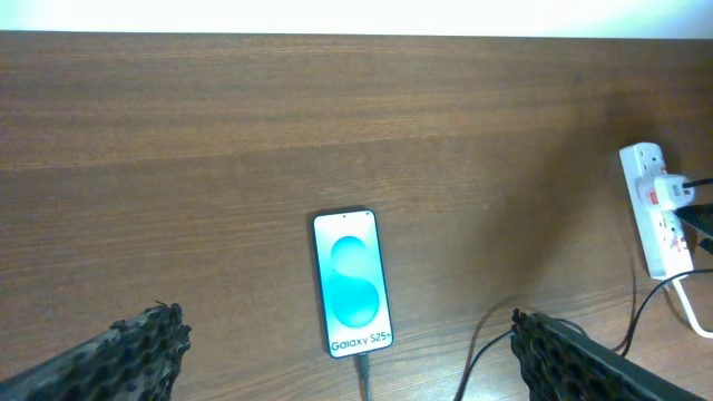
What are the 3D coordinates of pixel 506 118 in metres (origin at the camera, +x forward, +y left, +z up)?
(0.521, -0.215, 0.119)

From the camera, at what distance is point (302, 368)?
0.389 meters

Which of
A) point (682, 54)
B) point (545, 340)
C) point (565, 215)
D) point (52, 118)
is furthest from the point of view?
point (682, 54)

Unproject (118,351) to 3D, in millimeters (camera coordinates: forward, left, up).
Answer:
(70, 47, -30)

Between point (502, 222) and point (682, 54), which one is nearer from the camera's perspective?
point (502, 222)

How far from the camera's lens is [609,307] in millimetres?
512

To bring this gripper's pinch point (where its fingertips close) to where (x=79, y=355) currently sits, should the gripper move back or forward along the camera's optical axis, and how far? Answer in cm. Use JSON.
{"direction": "back", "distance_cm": 2.9}

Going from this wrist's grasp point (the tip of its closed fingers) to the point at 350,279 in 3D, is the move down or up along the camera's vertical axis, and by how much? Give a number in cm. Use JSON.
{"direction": "down", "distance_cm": 5.4}

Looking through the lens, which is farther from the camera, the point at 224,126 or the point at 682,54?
the point at 682,54

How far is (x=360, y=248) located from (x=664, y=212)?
47.2cm

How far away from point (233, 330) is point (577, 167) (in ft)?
1.720

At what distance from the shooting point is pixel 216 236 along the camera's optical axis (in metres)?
0.389

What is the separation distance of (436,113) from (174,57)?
32.9cm

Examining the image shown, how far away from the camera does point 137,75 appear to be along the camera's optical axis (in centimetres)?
39.5

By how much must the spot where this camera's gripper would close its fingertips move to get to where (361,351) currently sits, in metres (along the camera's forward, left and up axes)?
(0.306, -0.006, -0.133)

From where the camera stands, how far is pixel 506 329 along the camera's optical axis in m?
0.462

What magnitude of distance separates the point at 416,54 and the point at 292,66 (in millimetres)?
173

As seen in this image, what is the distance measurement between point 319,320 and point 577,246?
382mm

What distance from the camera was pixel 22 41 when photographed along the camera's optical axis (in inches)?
14.58

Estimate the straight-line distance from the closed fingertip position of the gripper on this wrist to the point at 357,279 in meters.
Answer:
0.321

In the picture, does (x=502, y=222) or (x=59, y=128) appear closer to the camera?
(x=59, y=128)

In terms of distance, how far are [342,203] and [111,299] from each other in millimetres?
256

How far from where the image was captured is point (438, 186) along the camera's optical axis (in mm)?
472

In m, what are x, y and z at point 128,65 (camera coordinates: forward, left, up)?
(0.394, 0.252, 0.150)

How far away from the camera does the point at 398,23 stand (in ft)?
1.560

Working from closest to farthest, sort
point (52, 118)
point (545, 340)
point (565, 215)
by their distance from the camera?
point (545, 340), point (52, 118), point (565, 215)

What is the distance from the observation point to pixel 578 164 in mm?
543
